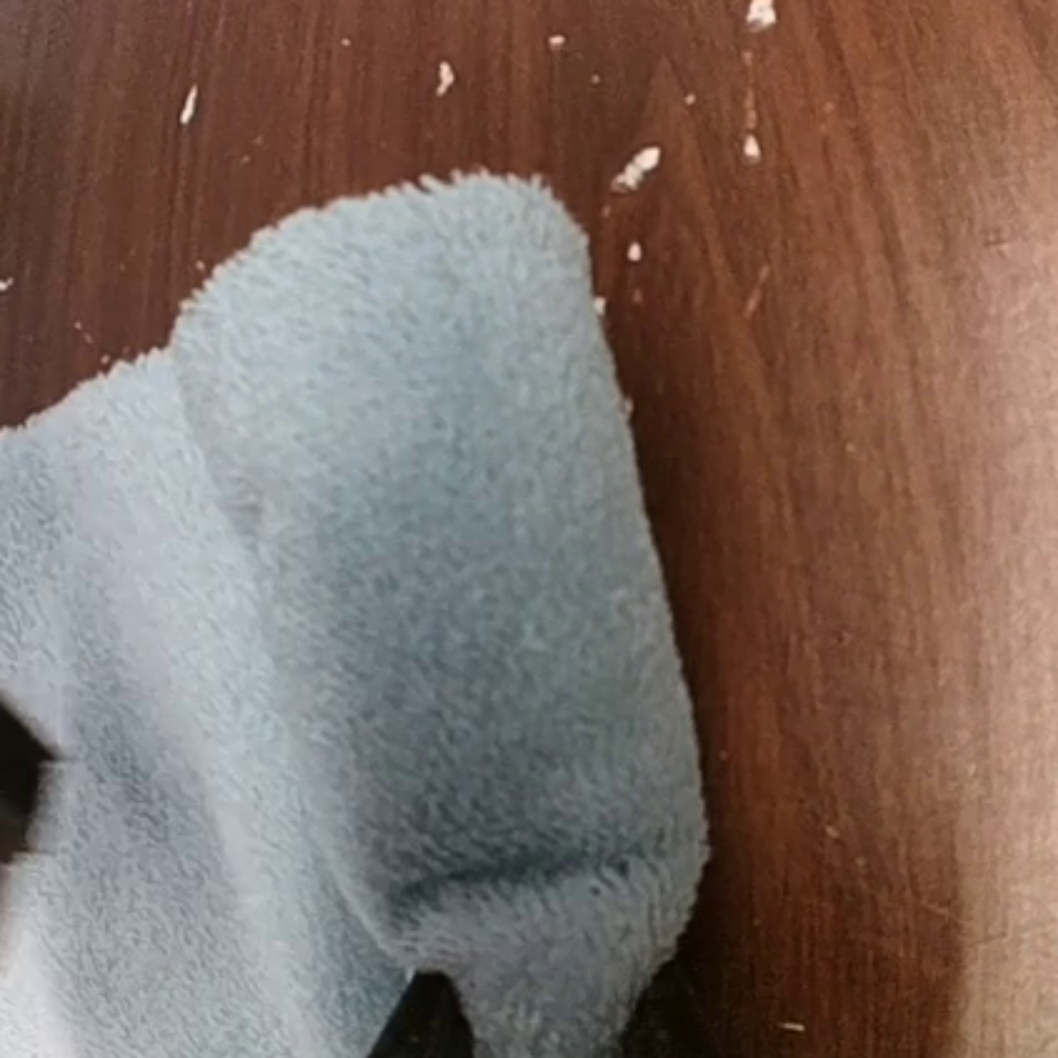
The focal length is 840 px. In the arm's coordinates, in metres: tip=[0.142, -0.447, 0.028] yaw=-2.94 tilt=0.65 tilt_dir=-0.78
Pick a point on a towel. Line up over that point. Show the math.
Towel: at (313, 581)
Where the gripper would land: (548, 981)
Error right in the picture ≈ -0.029 m
Error up in the picture ≈ 0.049 m
Picture right, in the arm's axes = (cos(yaw), sin(yaw)) = (cos(-2.94), sin(-2.94)) = (-0.980, -0.200)
Picture up, in the arm's axes = (-sin(yaw), cos(yaw)) = (0.200, -0.980)
Move = error right × picture right + error up × picture up = -0.029 × (-0.980, -0.200) + 0.049 × (0.200, -0.980) = (0.038, -0.042) m
New position = tip + move = (0.142, -0.447) + (0.038, -0.042) = (0.180, -0.489) m
Length of the move = √(0.038² + (-0.042)²) = 0.057 m
Already lined up (within 0.02 m)? 0.057 ≥ 0.02, so no
